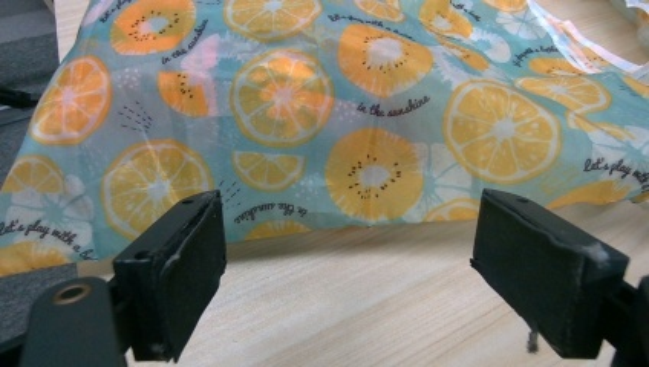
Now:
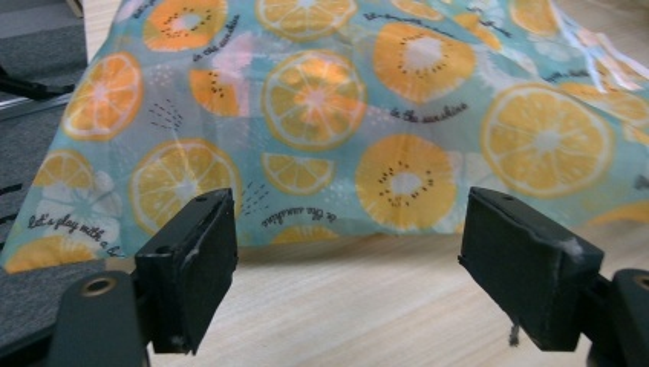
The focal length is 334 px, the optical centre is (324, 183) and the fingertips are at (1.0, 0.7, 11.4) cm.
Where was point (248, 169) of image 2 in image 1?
[219, 167]
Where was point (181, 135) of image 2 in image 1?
[151, 136]
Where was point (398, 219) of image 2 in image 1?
[368, 211]
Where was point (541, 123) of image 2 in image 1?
[497, 112]
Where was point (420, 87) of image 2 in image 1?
[384, 82]
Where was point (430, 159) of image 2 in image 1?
[397, 151]
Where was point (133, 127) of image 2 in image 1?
[103, 130]
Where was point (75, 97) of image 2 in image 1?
[43, 101]
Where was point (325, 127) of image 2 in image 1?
[293, 124]
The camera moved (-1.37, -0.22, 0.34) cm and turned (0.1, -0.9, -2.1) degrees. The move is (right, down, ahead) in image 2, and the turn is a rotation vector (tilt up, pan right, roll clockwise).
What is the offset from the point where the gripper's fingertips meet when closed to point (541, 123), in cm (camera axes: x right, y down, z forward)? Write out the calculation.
Same point in image 1: (497, 112)
Lens distortion: small
Corrected for the turn = (497, 112) rotated by (-0.1, 0.9, 2.1) degrees = (506, 119)
Parallax in x = 506 - 541 = -35 px
Pixels from centre = 506 - 324 = 182 px
Depth = (focal length · move right - pixels from centre · move ahead) / parallax = (334 · (-1.37) - 182 · 0.34) / (-35) = (-457.58 - 61.88) / (-35) = -519.46 / (-35) = 14.8 cm
Right of the camera ≈ 9.7 cm
Down from the camera ≈ -2.8 cm
Offset = (right, down, depth) - fingertips = (9.7, -2.8, 14.8) - (1.0, 0.7, 11.4) = (8.7, -3.5, 3.4) cm
Would the fingertips close on that exact spot? no
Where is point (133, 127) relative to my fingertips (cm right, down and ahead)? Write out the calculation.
Same point in image 1: (103, 130)
Lens distortion: small, but there's too little parallax to triangulate reliably
Depth by eye ≈ 16.6 cm
Right of the camera = (x - centre x) · depth / focal length = (133 - 324) · 16.6 / 334 = -9.5 cm
Down from the camera = (y - centre y) · depth / focal length = (127 - 183) · 16.6 / 334 = -2.8 cm
Offset = (right, down, depth) - fingertips = (-9.5, -2.8, 16.6) - (1.0, 0.7, 11.4) = (-10.5, -3.5, 5.2) cm
Would the fingertips close on that exact spot? no
